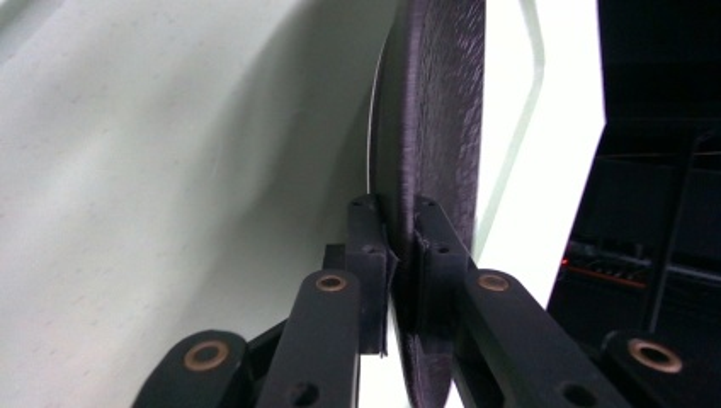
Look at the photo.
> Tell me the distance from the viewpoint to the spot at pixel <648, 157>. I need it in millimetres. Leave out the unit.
1324
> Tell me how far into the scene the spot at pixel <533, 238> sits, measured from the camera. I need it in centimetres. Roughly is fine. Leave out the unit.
41
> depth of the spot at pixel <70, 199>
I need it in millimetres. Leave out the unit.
97
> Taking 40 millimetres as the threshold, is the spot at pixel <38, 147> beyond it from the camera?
Yep.
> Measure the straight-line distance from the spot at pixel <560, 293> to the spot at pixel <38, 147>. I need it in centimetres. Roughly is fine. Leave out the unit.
210
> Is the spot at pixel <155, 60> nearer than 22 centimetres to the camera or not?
Yep.
